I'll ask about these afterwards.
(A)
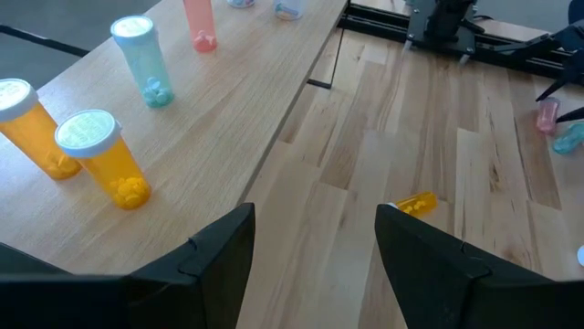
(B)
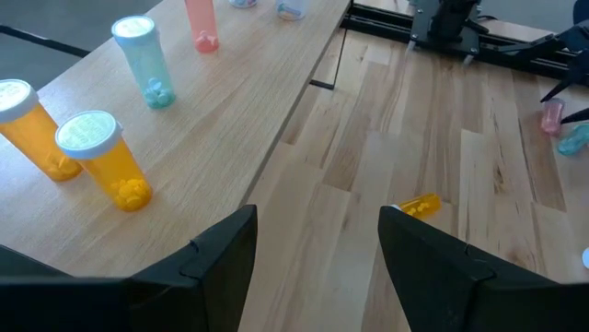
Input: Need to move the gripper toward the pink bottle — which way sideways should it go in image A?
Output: Left
